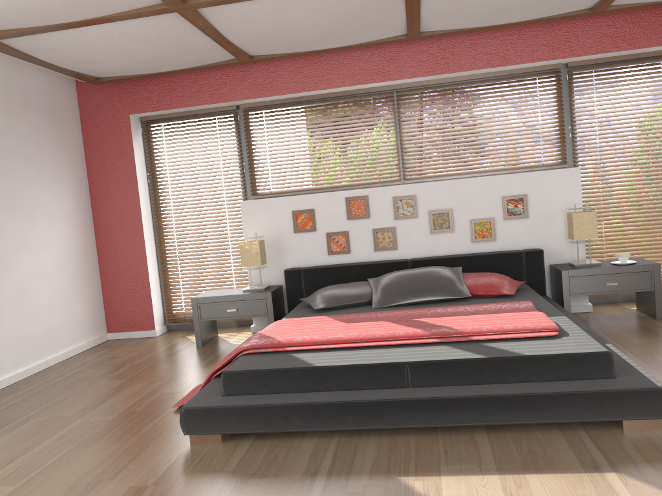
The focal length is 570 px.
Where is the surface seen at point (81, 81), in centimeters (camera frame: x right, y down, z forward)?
(-234, -156, 537)

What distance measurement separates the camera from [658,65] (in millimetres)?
4842

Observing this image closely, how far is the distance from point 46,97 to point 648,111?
16.8ft

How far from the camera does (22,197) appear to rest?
4.54 metres

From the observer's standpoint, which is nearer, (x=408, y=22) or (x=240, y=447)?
(x=240, y=447)

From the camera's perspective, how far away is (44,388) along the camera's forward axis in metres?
4.02

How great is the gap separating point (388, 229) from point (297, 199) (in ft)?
2.75

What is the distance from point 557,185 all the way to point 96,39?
366 cm

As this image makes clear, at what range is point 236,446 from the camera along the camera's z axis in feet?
8.82

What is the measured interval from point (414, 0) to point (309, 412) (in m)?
2.70

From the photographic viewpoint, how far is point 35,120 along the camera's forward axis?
476 cm

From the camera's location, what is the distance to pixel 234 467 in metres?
2.46

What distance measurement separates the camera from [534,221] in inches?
188

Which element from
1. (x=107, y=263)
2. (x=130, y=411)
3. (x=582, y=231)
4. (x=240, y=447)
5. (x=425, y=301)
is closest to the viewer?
(x=240, y=447)

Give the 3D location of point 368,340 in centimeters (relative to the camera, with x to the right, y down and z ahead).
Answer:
(20, 50, 309)

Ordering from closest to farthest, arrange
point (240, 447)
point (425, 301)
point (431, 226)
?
point (240, 447), point (425, 301), point (431, 226)

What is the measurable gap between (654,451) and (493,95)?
349 cm

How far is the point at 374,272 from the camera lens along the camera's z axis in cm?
483

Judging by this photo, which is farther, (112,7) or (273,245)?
(273,245)

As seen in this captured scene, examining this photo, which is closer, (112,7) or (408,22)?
(112,7)

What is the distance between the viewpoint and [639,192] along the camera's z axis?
4887 millimetres

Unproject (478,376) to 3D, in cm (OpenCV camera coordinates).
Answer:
(68, 60, 267)

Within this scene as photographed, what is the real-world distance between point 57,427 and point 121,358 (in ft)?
5.10
